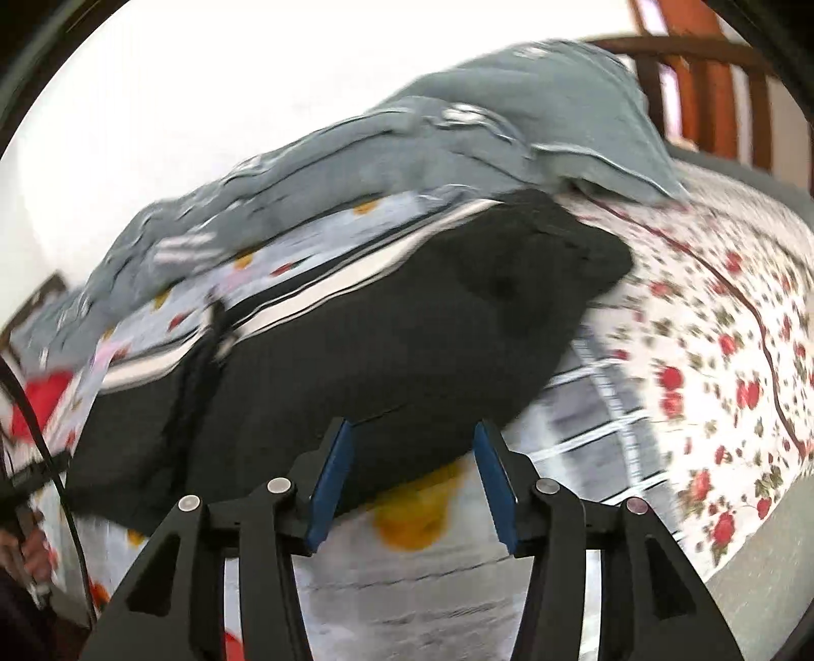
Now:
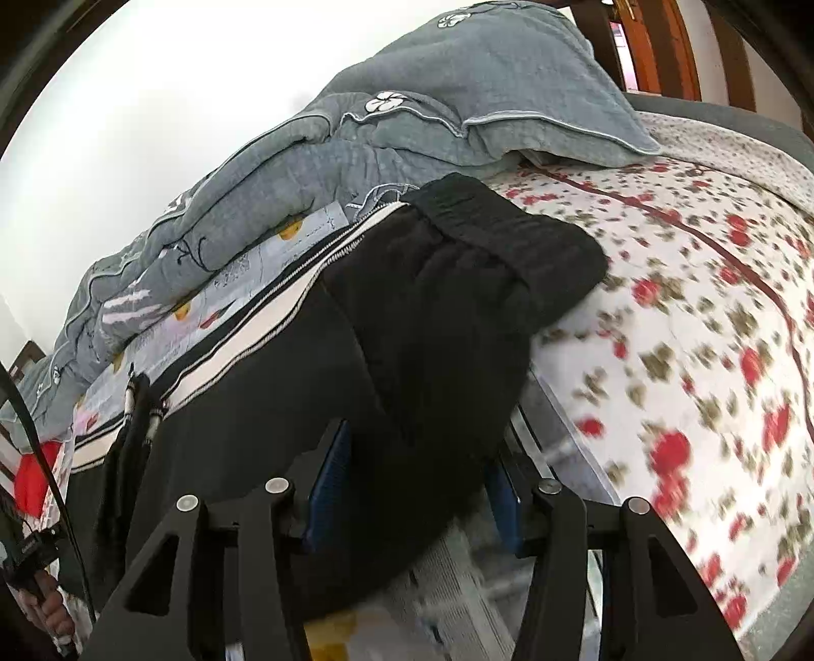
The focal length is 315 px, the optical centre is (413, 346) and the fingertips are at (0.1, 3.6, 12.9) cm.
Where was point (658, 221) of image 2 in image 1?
[673, 248]
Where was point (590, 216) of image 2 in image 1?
[623, 237]
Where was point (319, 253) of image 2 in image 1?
[417, 225]
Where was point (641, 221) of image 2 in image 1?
[660, 246]
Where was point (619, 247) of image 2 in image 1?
[642, 260]
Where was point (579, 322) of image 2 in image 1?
[611, 299]
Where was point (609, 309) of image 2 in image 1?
[631, 294]
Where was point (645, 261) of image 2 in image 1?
[659, 271]
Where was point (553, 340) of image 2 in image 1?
[596, 305]
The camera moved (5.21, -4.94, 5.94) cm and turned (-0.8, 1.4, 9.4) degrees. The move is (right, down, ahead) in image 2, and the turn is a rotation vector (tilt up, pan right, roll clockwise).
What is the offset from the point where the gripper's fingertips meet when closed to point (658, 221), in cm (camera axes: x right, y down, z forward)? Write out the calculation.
In image 1: (673, 248)
Lens distortion: too large to triangulate
Depth by eye ≈ 16.8 cm
Right of the camera ≈ 18.4 cm
Down from the camera ≈ -9.4 cm
From the fingertips = (right, down, depth) - fingertips = (18.4, -9.4, 16.8) - (0.1, 3.6, 12.9) = (18.3, -13.0, 3.9) cm
Is that point where the fingertips would close? no
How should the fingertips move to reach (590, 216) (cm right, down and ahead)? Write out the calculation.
In image 1: (623, 237)
Lens distortion: too large to triangulate
Depth by eye ≈ 21.0 cm
Right of the camera ≈ 14.4 cm
Down from the camera ≈ -10.6 cm
From the fingertips = (right, down, depth) - fingertips = (14.4, -10.6, 21.0) - (0.1, 3.6, 12.9) = (14.3, -14.2, 8.1) cm
Is that point where the fingertips would close? no
